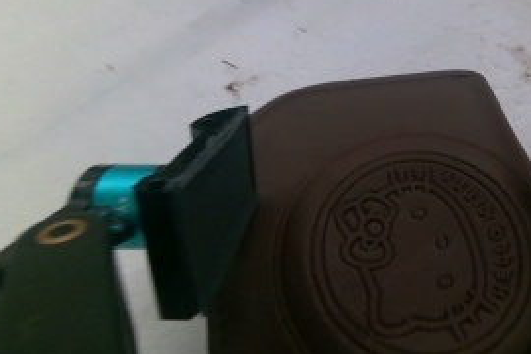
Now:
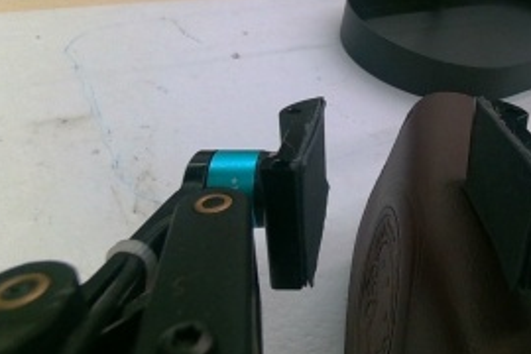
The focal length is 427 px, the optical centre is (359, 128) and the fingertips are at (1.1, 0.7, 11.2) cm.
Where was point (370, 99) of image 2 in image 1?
out of view
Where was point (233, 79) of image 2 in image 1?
[13, 14]
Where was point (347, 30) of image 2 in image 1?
out of view
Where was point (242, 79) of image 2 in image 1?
[25, 10]
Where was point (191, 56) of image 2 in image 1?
out of view
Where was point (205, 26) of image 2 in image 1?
out of view
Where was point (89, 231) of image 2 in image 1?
out of view
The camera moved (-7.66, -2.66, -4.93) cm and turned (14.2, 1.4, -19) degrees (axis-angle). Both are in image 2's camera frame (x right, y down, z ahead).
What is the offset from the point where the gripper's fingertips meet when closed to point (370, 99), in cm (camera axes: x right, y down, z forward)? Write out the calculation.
Same point in image 1: out of view, so can't triangulate
Depth by eye ≈ 27.8 cm
Right of the camera = (x − centre x) × depth ÷ focal length = (370 − 359) × 27.8 ÷ 427 = 0.7 cm
Down from the camera = (y − centre y) × depth ÷ focal length = (99 − 128) × 27.8 ÷ 427 = -1.9 cm
From the fingertips = (right, down, depth) − fingertips = (0.7, -1.9, 27.8) − (1.1, 0.7, 11.2) = (-0.4, -2.6, 16.6) cm
Between the fingers? no
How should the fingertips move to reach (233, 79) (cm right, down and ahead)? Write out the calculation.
Same point in image 1: (13, 14)
Lens distortion: small
Without the rotation = (13, 14) rotated by (-14.2, -1.4, 19) degrees = (55, 18)
Disparity in x = 55 − 233 = -178 px
Pixels from centre = 55 − 359 = -304 px
Depth = (focal length × move right − pixels from centre × move ahead) ÷ disparity = (427 × (-7.66) − (-304) × (-4.93)) ÷ (-178) = (-3270.82 − 1498.72) ÷ (-178) = -4769.54 ÷ (-178) = 26.8 cm
Right of the camera = (x − centre x) × depth ÷ focal length = (233 − 359) × 26.8 ÷ 427 = -7.9 cm
Down from the camera = (y − centre y) × depth ÷ focal length = (79 − 128) × 26.8 ÷ 427 = -3.1 cm
From the fingertips = (right, down, depth) − fingertips = (-7.9, -3.1, 26.8) − (1.1, 0.7, 11.2) = (-9.0, -3.8, 15.6) cm
Between the fingers? no
